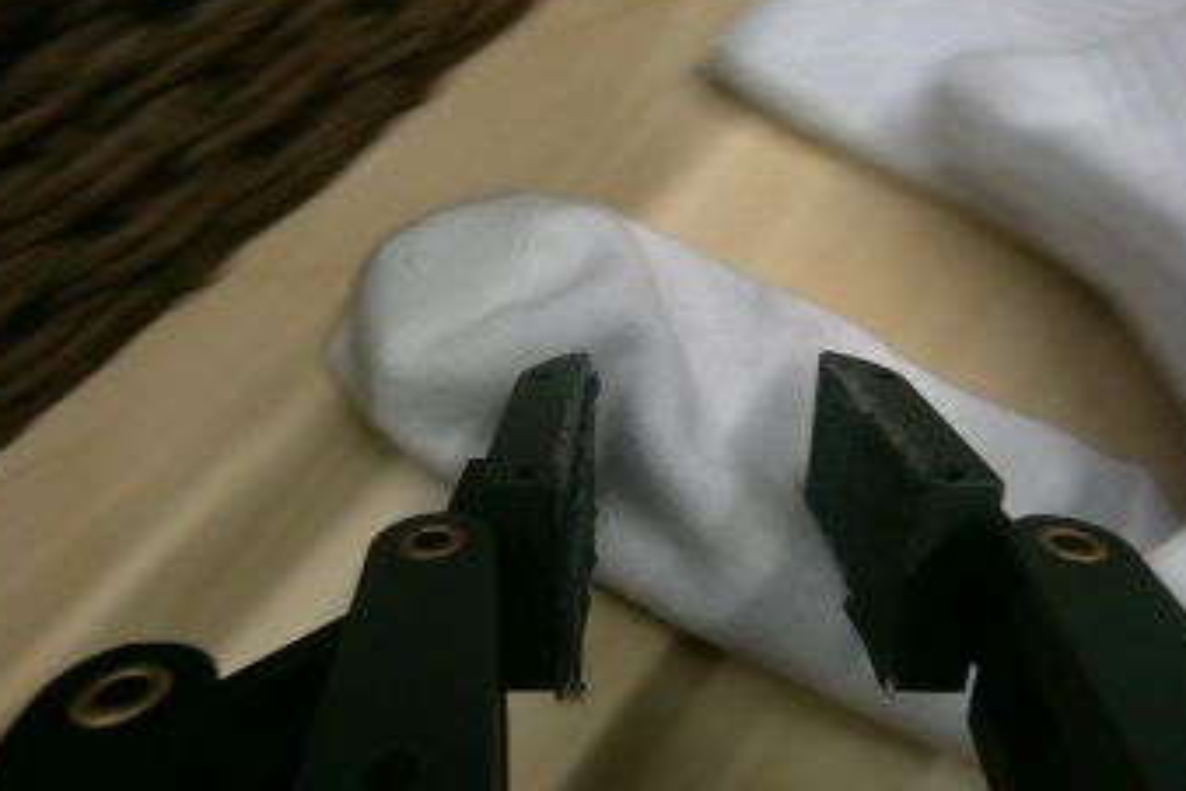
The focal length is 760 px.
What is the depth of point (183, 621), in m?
0.11
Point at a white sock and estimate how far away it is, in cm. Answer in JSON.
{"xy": [526, 278], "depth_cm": 11.1}
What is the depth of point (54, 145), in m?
0.10
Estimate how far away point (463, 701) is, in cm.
5.0
